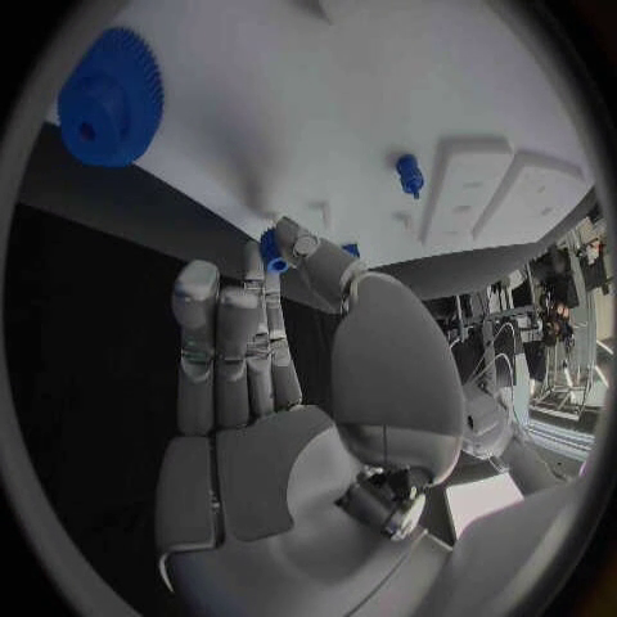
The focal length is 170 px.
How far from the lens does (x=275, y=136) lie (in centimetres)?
7.2

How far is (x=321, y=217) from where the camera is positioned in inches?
5.49

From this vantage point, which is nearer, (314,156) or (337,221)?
(314,156)

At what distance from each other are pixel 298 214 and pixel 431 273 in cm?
28.7

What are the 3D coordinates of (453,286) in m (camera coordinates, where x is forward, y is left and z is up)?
(0.363, -0.403, 0.045)

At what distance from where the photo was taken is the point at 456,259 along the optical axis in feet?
0.69

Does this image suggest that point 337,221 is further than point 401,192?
Yes

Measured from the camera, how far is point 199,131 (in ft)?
0.20

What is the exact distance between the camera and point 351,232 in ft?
0.53

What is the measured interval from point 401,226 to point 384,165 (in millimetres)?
76

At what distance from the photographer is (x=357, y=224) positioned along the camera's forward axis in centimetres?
14.8

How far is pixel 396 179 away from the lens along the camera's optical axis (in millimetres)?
96

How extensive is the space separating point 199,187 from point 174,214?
1.80 inches

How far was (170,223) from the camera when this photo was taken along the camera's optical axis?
0.12 meters

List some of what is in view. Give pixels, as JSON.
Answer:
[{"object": "blue gear", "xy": [106, 97]}]

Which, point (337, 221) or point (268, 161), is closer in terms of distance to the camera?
point (268, 161)

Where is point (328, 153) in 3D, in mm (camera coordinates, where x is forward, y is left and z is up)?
(83, -14, 69)

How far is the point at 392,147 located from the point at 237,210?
0.11 m
